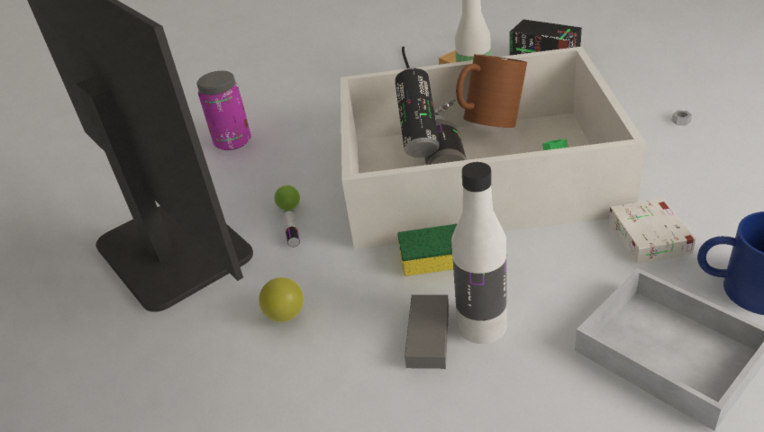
Operator: ok so the battery at (291, 229) and the bottle at (479, 261), which one is further away from the camera in this shot
Robot: The battery.
Operator: With the spot at pixel (612, 319) as zero, what's the depth of the spot at pixel (9, 175), in centimetres?
Robot: ~43.1 cm.
Operator: i need the depth for the ball at (281, 300)
In centimetres, please.
Robot: ~85.9 cm.
Operator: Can you tell how far the tray at (674, 346) is from the camera, in centimetres?
Robot: ~79.2 cm.
